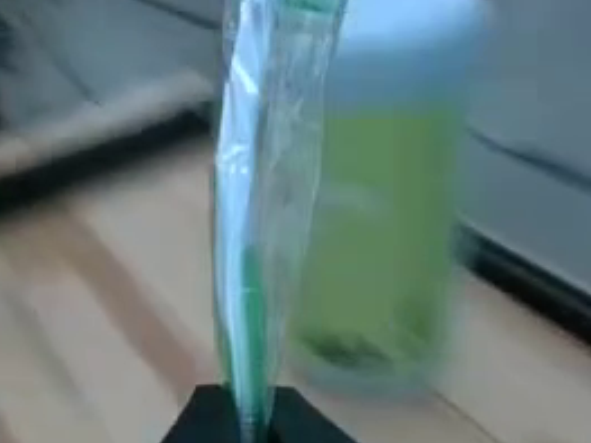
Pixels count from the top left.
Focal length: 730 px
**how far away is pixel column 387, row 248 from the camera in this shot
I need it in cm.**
approx. 37.8 cm

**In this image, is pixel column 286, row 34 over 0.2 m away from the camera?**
no

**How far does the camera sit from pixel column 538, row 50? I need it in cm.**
approx. 322.1 cm

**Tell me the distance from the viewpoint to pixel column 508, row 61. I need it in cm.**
approx. 316.0 cm

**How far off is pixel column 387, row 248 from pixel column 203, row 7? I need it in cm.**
approx. 382.1 cm

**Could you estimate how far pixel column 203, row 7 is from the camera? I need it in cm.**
approx. 398.0 cm

